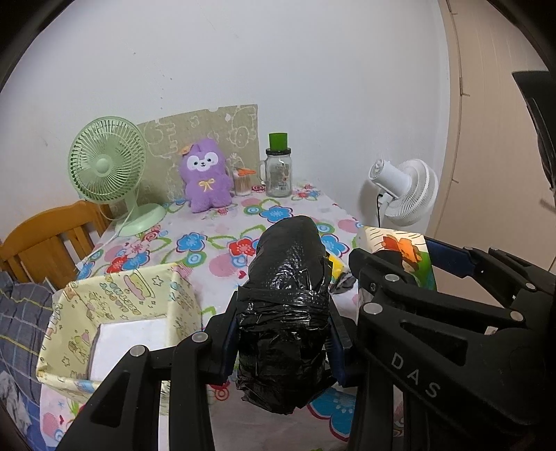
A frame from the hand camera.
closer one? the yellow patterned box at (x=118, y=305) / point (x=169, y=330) point (x=169, y=330)
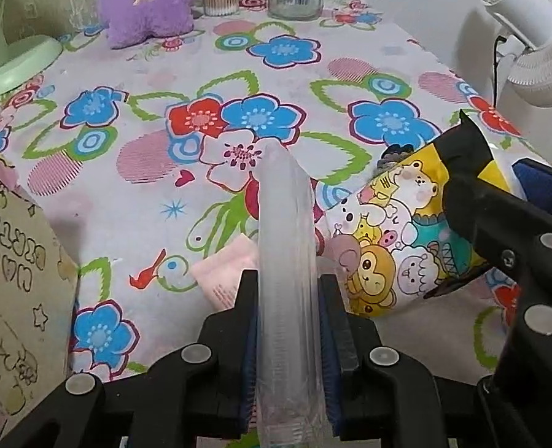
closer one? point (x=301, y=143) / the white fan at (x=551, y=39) point (x=301, y=143)
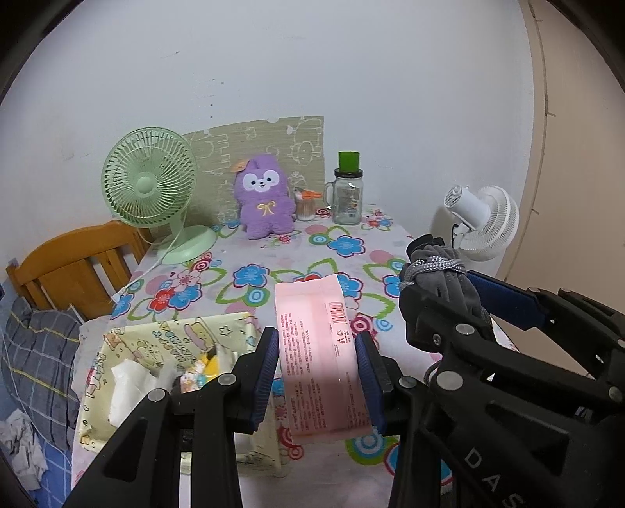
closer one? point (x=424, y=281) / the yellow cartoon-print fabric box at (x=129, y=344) point (x=424, y=281)
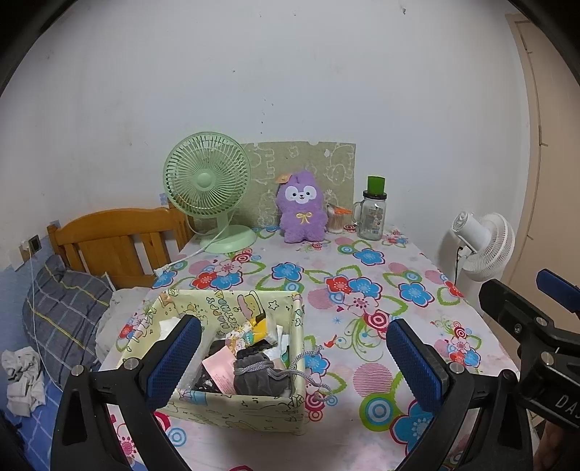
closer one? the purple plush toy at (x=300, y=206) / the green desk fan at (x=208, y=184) the green desk fan
